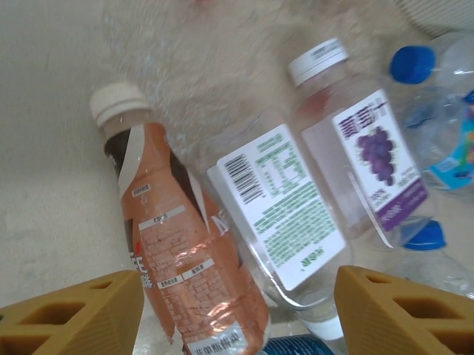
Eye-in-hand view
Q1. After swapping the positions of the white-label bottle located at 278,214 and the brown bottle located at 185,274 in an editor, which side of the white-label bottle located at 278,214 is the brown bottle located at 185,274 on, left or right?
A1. right

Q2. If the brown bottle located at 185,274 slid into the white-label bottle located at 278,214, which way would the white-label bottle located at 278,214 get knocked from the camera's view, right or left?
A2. right

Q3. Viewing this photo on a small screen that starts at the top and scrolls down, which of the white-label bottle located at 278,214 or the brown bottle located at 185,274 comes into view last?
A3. the brown bottle

